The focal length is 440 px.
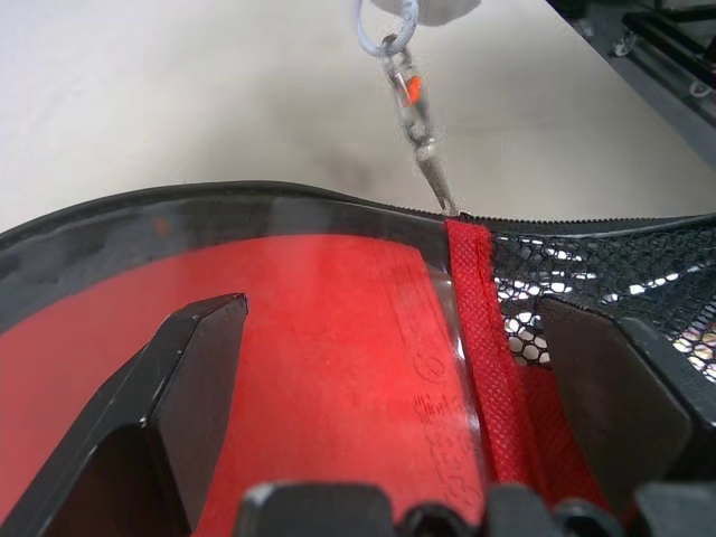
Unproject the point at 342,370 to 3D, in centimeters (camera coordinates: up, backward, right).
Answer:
(-2.4, -10.9, -0.4)

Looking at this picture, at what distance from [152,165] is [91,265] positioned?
75mm

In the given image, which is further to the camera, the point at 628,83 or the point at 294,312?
the point at 628,83

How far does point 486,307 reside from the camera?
0.11 m

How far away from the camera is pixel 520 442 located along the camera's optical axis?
0.09 m

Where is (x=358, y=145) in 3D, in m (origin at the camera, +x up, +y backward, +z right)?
(0.055, -0.192, 0.000)

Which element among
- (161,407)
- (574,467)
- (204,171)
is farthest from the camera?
(204,171)

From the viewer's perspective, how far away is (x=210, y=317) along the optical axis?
3.24 inches

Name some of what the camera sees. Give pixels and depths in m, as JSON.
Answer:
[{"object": "table tennis paddle", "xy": [314, 337], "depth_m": 0.112}]

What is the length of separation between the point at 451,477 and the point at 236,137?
0.17 metres

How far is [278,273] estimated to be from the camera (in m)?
0.12

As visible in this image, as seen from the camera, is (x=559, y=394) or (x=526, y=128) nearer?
(x=559, y=394)

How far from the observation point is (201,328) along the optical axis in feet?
0.25

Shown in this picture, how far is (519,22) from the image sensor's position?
0.867ft

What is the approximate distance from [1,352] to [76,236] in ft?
0.12

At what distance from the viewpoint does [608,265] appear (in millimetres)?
118

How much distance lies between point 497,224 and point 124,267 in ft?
0.36

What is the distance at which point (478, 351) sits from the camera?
107 millimetres
